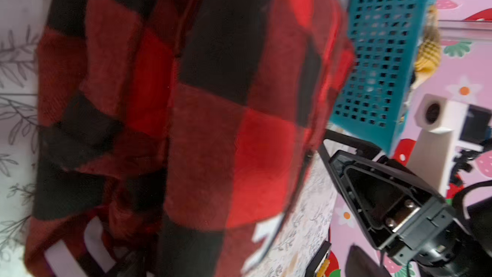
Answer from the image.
in this photo, which way does the cloth @ 137,43 have to slide to end up at the teal basket @ 390,6: right or left? right
To get the teal basket @ 390,6 over to the cloth @ 137,43, would it have to move closer to the camera or farther from the camera? closer
